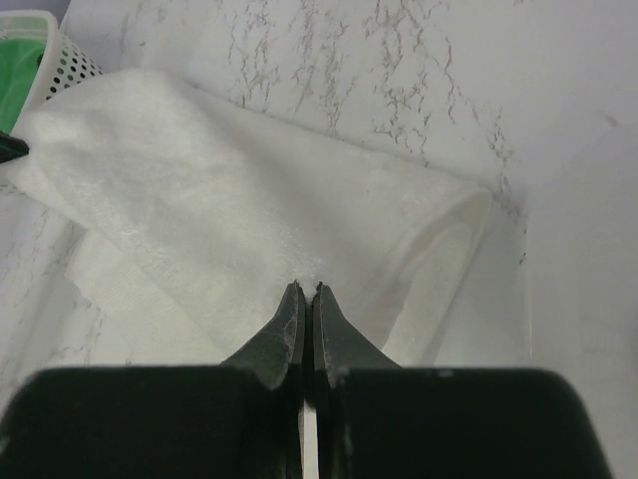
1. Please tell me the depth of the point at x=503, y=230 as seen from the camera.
0.229 m, roughly.
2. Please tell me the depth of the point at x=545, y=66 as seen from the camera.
0.240 m, roughly.
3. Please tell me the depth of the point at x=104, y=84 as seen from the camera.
0.374 m, roughly.
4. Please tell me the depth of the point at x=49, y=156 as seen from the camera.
0.336 m, roughly.
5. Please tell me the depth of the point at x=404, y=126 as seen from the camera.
0.279 m, roughly.
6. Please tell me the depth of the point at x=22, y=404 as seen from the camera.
0.033 m, roughly.
